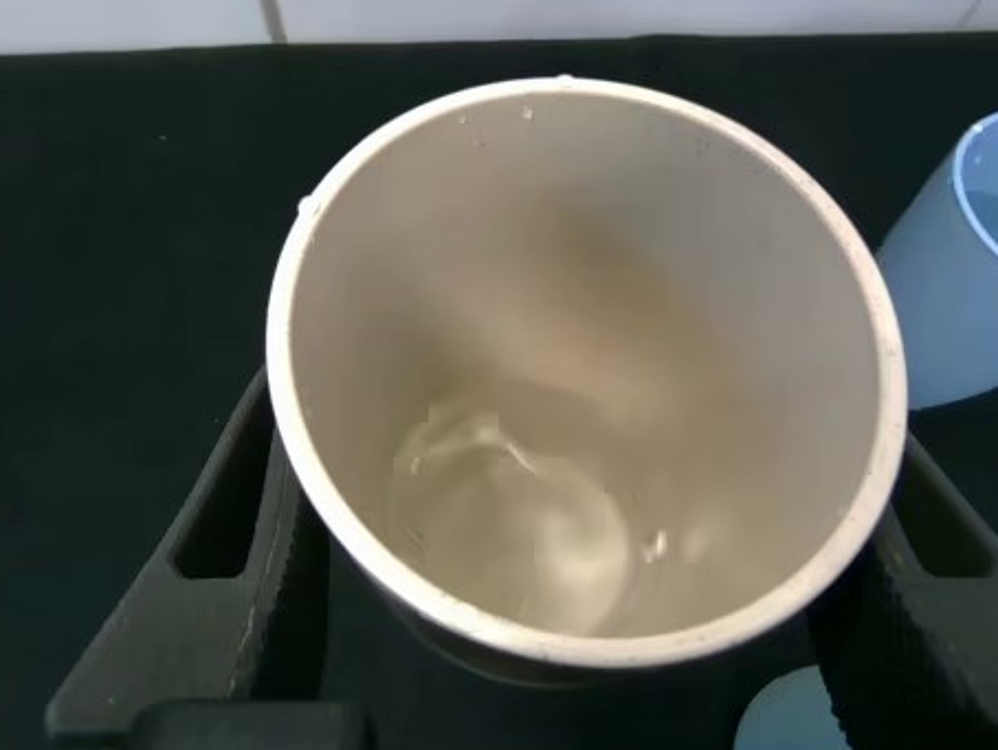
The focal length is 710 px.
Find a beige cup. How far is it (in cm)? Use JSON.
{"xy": [577, 287], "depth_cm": 12.5}
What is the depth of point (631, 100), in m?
0.096
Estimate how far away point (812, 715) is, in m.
0.231
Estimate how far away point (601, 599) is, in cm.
13.7
